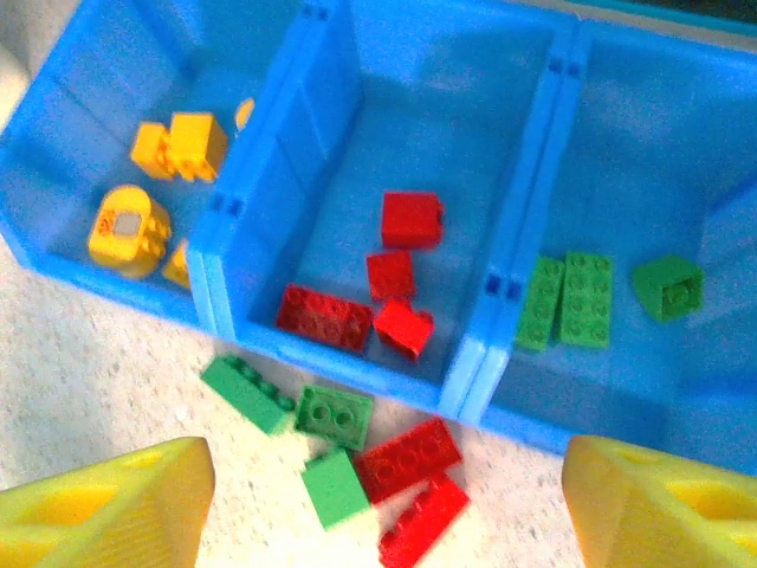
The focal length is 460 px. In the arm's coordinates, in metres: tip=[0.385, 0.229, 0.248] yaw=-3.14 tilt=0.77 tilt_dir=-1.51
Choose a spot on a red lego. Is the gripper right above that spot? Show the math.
Red lego: at (419, 454)
Going straight down, the gripper lands at: (404, 443)
Offset right in the image ≈ 0.009 m
Offset up in the image ≈ -0.006 m
Image right, in the arm's axes = (cos(yaw), sin(yaw)) = (cos(-3.14), sin(-3.14)) = (-1.000, -0.002)
Image up, in the arm's axes = (-sin(yaw), cos(yaw)) = (0.002, -1.000)
Move = offset right · image right + offset up · image up = 0.009 · (-1.000, -0.002) + (-0.006) · (0.002, -1.000) = (-0.009, 0.006) m
Target = tip + move = (0.385, 0.229) + (-0.009, 0.006) = (0.376, 0.235) m
Length of the move = √((-0.009)² + 0.006²) = 0.011 m
Lined up (within 0.02 m)? 0.011 < 0.02, so yes
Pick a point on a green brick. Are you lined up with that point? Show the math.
Green brick: at (227, 375)
Going straight down, the gripper lands at: (404, 443)
Offset right in the image ≈ -0.116 m
Offset up in the image ≈ 0.044 m
Image right, in the arm's axes = (cos(yaw), sin(yaw)) = (cos(-3.14), sin(-3.14)) = (-1.000, -0.002)
Image up, in the arm's axes = (-sin(yaw), cos(yaw)) = (0.002, -1.000)
Move = offset right · image right + offset up · image up = -0.116 · (-1.000, -0.002) + 0.044 · (0.002, -1.000) = (0.116, -0.044) m
Target = tip + move = (0.385, 0.229) + (0.116, -0.044) = (0.501, 0.185) m
Length of the move = √(0.116² + (-0.044)²) = 0.124 m
Lined up (within 0.02 m)? 0.124 ≥ 0.02, so no
